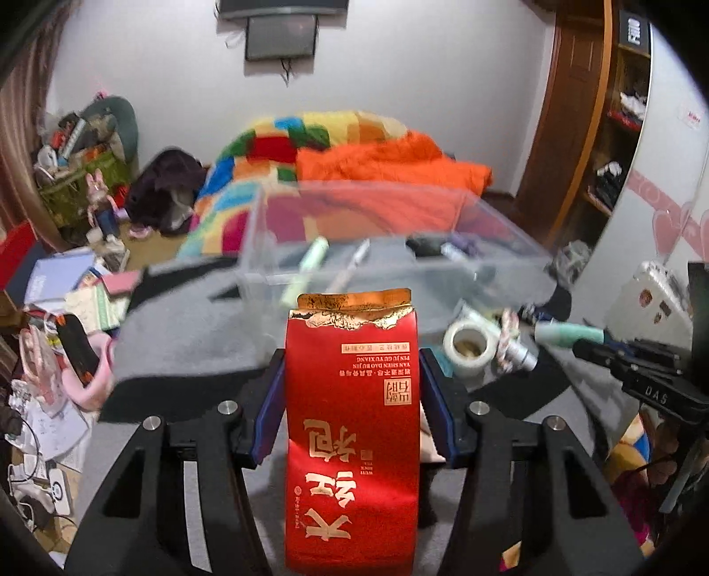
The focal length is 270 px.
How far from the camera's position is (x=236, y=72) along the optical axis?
1.119 meters

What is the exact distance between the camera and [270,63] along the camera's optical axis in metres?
1.140

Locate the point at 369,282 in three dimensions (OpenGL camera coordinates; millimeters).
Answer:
(9, 2, -167)

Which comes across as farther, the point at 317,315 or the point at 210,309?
the point at 210,309

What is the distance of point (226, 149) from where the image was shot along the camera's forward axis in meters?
0.724

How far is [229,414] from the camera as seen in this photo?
0.230ft

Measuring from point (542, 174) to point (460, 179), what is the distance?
77.26 inches

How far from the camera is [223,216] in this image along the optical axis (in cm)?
50.8

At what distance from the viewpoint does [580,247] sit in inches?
49.06

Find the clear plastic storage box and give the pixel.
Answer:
[390,248]

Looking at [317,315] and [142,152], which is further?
[142,152]

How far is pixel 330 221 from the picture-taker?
0.990 feet

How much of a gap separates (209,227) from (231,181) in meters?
0.254

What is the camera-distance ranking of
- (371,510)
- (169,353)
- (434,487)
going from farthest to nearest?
1. (169,353)
2. (434,487)
3. (371,510)

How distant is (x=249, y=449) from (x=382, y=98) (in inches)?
75.06

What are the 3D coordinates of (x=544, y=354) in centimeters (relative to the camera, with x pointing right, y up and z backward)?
(18.0, -6.5, -20.7)

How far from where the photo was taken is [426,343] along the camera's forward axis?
0.697ft

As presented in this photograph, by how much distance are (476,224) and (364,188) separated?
0.144 metres
